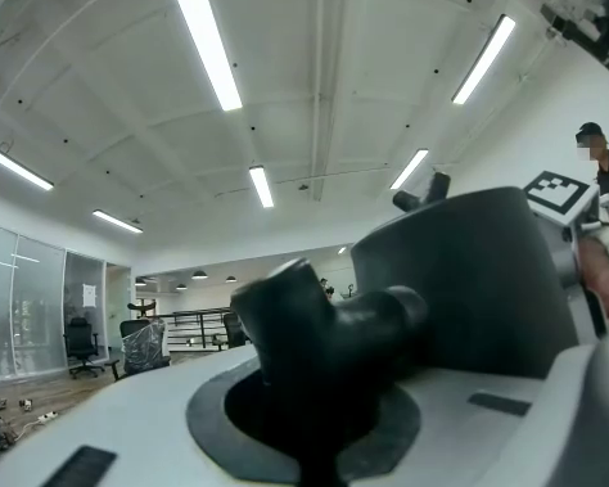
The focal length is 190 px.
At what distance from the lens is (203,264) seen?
448.2 centimetres

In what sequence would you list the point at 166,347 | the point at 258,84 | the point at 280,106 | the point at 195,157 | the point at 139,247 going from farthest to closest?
the point at 139,247, the point at 195,157, the point at 280,106, the point at 258,84, the point at 166,347

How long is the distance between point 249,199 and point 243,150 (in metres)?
1.638

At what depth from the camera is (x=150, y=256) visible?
14.639 ft

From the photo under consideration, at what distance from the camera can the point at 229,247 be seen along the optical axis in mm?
4587

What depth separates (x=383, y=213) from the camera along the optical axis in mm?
4872

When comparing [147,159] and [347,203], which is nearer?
[147,159]

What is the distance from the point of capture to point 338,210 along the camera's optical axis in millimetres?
4862

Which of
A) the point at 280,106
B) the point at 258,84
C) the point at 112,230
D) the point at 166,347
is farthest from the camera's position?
the point at 112,230

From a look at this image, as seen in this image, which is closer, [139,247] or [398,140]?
[398,140]

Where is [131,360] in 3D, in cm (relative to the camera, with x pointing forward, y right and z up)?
(139.4, -177.3, -123.7)

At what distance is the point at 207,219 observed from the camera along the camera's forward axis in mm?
4701

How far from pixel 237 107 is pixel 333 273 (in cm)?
512.8

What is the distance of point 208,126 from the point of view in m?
2.547

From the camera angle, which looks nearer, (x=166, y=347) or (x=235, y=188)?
(x=166, y=347)

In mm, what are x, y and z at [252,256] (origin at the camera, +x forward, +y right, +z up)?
(4552, -1253, -314)

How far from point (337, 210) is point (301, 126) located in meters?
2.448

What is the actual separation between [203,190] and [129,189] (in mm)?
1787

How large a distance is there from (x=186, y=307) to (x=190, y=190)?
12.626 ft

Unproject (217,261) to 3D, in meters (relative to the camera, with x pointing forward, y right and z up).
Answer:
(4.504, -2.141, -0.453)

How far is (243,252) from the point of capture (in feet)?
14.990

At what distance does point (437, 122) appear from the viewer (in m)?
2.692

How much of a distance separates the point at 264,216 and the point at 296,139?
2217 mm
